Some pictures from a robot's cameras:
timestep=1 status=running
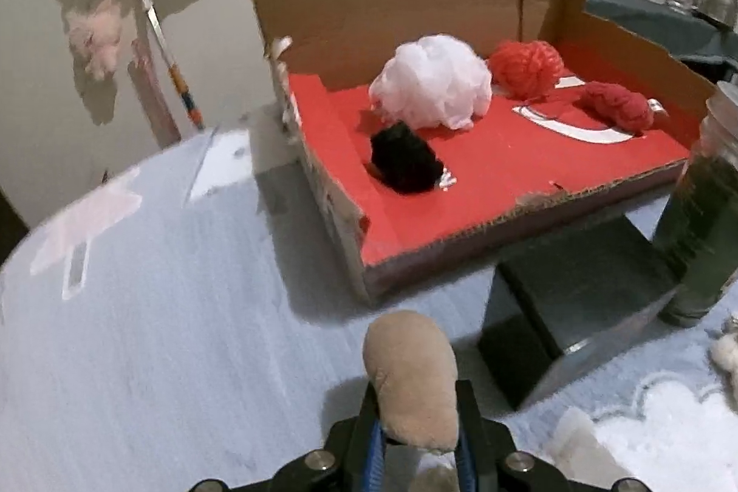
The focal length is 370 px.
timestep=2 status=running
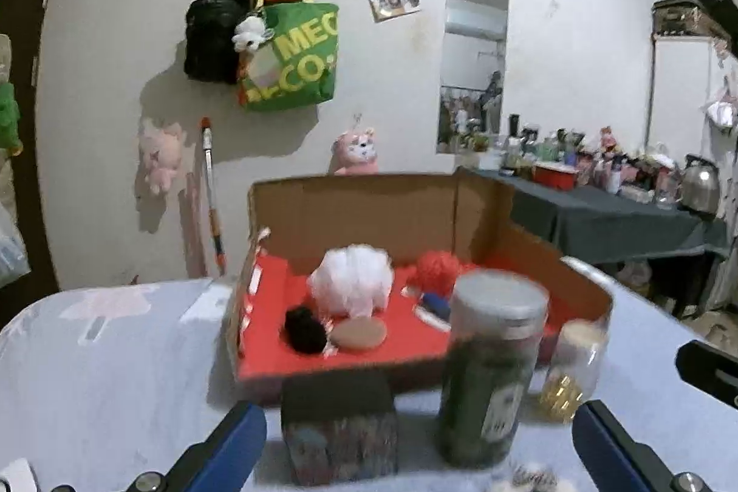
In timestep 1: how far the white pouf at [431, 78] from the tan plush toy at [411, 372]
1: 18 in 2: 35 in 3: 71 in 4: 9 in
4
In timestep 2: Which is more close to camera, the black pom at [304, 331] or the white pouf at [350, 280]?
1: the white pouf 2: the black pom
2
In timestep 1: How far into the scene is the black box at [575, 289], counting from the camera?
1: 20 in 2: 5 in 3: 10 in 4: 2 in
2
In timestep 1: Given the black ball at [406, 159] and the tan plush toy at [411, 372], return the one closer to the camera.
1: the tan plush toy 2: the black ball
1
